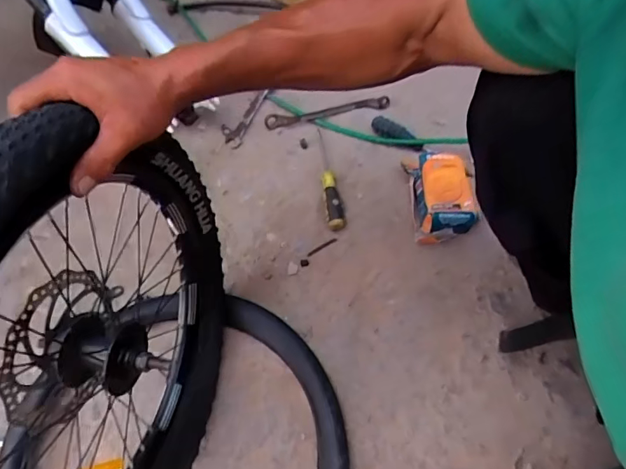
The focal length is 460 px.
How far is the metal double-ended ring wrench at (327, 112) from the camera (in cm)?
83.1
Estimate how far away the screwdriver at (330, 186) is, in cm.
76.5
